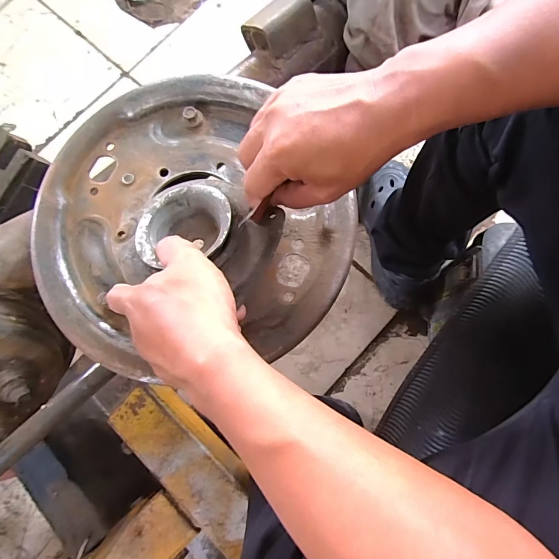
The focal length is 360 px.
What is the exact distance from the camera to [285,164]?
231 mm

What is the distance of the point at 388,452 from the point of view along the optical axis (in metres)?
0.177

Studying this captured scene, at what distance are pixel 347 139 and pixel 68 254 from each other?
0.272 m

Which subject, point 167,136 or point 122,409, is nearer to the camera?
point 167,136

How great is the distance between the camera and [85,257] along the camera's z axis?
0.341 m

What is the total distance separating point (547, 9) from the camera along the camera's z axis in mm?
189

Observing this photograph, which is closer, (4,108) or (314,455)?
(314,455)

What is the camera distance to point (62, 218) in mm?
340

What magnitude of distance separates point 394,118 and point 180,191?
0.571 feet

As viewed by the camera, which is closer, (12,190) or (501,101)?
(501,101)

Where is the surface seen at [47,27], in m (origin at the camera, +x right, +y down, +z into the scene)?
(-0.529, -0.574, 0.820)

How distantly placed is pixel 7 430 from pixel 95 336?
0.562 ft

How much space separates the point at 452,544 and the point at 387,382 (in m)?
0.512

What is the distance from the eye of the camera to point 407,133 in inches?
8.63

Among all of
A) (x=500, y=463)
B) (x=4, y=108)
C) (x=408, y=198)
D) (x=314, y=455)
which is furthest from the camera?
(x=4, y=108)

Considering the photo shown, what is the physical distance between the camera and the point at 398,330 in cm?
65.0

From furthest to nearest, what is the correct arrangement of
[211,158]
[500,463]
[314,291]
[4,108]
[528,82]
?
[4,108] → [211,158] → [314,291] → [500,463] → [528,82]

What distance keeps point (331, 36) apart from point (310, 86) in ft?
0.787

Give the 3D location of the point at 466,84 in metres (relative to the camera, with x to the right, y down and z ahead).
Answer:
(0.105, -0.109, 0.202)

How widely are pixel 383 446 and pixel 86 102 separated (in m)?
0.908

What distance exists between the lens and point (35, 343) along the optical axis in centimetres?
36.9

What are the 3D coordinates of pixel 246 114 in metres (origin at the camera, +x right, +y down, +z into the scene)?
(-0.033, -0.168, 0.367)

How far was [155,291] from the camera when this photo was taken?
0.771 feet
